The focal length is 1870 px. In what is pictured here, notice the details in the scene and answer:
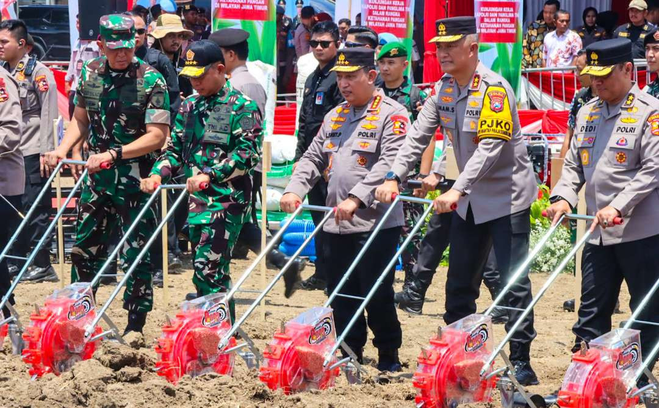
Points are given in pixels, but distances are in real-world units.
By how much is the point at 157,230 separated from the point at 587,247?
2800 mm

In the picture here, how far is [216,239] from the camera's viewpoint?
40.1 ft

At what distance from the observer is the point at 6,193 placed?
14.0 meters

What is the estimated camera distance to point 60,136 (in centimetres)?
2021

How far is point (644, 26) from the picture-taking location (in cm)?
2582

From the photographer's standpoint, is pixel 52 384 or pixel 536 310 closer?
pixel 52 384

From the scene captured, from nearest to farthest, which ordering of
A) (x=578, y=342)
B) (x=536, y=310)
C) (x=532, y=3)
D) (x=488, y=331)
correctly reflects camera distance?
(x=488, y=331) → (x=578, y=342) → (x=536, y=310) → (x=532, y=3)

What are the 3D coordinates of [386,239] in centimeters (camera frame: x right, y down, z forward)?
(35, 22, 1162)

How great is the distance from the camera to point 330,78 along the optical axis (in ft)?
53.4

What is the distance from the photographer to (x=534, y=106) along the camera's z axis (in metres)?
27.2

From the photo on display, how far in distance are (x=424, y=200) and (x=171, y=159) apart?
2608 millimetres

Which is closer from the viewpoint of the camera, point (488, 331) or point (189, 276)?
point (488, 331)

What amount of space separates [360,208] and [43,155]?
9.90 ft

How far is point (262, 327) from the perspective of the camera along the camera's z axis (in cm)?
1448

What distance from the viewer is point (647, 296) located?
379 inches

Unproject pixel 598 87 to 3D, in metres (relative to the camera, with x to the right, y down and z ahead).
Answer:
(1.48, -0.64, 10.32)

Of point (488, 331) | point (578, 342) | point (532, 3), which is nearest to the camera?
point (488, 331)

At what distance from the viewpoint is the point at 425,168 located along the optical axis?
14722 millimetres

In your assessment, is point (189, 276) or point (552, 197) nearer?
point (552, 197)

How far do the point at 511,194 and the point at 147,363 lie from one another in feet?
7.90

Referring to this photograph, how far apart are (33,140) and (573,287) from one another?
5.33 meters

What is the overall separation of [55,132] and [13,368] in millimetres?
6154

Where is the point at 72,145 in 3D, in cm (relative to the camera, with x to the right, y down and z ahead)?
(-184, -42, 1344)
